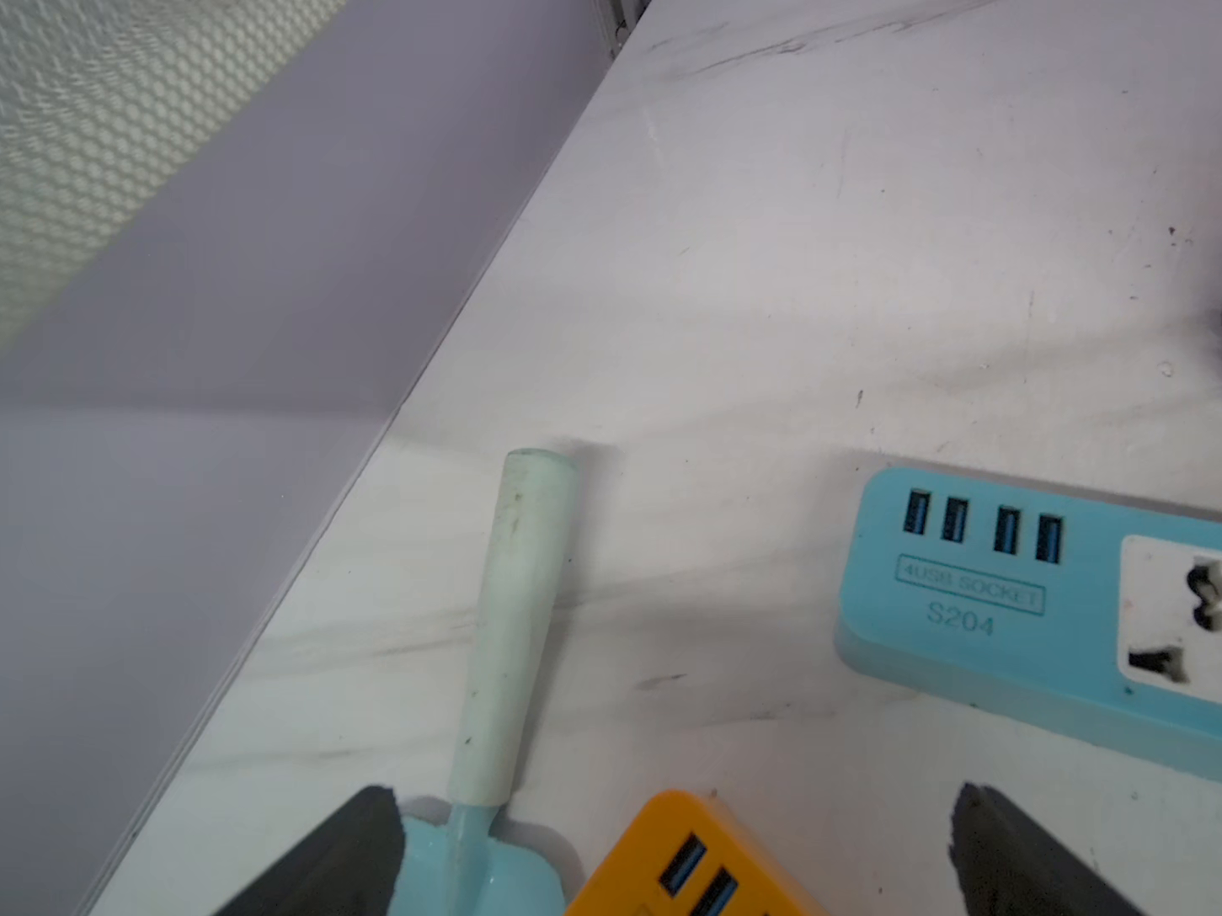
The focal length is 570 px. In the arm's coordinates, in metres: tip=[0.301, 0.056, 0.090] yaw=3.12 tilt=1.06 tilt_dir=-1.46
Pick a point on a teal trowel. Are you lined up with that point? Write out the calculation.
Teal trowel: at (510, 611)
Spot straight below the gripper: (730, 836)
Error right in the image: about -0.066 m
Error up in the image: about 0.060 m
Image right, in the arm's axes = (cos(yaw), sin(yaw)) = (cos(3.12), sin(3.12)) = (-1.000, 0.022)
Image up, in the arm's axes = (-sin(yaw), cos(yaw)) = (-0.022, -1.000)
Move = error right * image right + error up * image up = -0.066 * (-1.000, 0.022) + 0.060 * (-0.022, -1.000) = (0.065, -0.061) m
New position = tip + move = (0.301, 0.056) + (0.065, -0.061) = (0.366, -0.005) m
Distance to move = sqrt(0.065^2 + (-0.061)^2) = 0.089 m
Lined up (within 0.02 m)? 0.089 >= 0.02, so no
